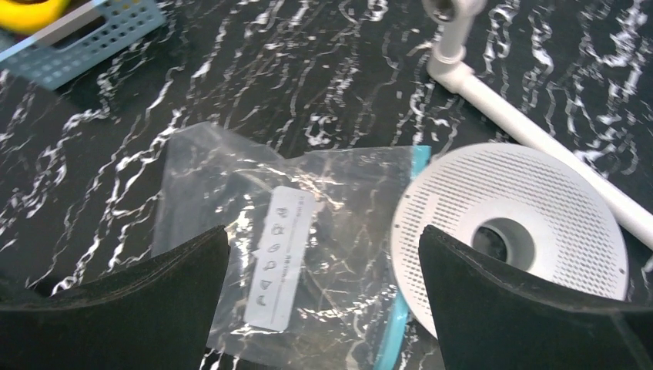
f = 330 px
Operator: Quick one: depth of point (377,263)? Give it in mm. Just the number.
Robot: 369
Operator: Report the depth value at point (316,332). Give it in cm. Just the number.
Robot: 35.9
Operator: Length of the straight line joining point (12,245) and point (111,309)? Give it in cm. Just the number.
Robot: 50.6
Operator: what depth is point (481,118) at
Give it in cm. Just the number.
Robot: 39.6
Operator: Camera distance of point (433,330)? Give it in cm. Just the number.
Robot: 28.6
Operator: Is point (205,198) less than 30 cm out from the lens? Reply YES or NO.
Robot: NO
